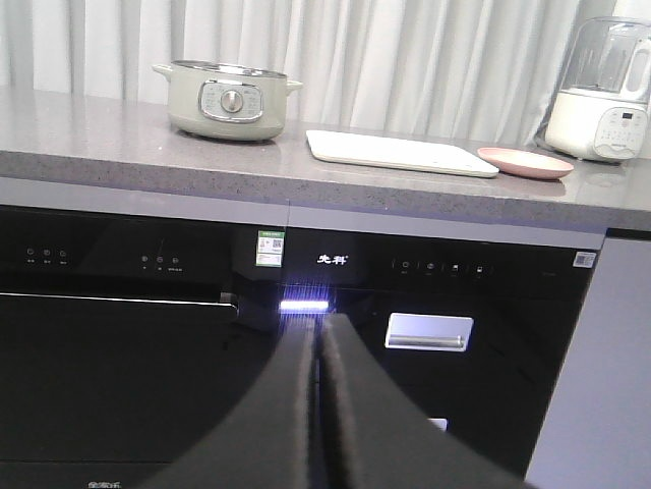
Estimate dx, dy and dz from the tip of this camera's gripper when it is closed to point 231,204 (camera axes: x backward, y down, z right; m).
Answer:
(-0.695, -0.061, -0.135)

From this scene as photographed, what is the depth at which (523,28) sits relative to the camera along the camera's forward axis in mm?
1378

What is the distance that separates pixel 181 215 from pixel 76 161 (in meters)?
0.171

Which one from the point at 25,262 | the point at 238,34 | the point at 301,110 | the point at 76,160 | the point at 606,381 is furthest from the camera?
the point at 301,110

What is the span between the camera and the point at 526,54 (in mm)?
1394

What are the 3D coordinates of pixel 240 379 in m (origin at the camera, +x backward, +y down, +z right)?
(-0.935, 0.289, -0.137)

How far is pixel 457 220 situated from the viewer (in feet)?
2.848

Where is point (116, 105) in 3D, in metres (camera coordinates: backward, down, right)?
(-1.224, -0.285, -0.479)

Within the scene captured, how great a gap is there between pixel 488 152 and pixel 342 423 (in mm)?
1157

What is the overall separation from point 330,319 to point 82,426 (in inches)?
38.68

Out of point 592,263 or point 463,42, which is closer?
point 592,263

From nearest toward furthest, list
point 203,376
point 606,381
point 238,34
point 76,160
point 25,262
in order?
point 76,160 → point 25,262 → point 203,376 → point 606,381 → point 238,34

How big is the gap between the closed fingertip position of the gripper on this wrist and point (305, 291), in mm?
774

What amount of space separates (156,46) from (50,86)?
0.293 m

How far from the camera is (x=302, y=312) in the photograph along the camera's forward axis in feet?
2.963

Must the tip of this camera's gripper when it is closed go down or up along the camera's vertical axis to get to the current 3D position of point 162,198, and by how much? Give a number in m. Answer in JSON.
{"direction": "up", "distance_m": 0.070}

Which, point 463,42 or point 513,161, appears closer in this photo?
point 513,161

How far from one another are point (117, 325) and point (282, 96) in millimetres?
528

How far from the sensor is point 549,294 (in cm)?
94.9

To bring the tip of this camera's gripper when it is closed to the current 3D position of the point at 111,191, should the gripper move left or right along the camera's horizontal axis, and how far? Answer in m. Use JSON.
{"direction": "left", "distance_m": 0.316}

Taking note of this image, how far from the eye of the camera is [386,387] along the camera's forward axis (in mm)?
86

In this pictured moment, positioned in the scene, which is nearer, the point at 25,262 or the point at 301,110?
the point at 25,262

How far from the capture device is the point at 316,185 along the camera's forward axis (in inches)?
31.89

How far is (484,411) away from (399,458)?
3.551 ft

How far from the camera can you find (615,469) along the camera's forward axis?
1138mm

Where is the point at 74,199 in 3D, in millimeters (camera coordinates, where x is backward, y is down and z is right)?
(-783, -37, -371)

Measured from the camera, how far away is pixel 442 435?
0.071m
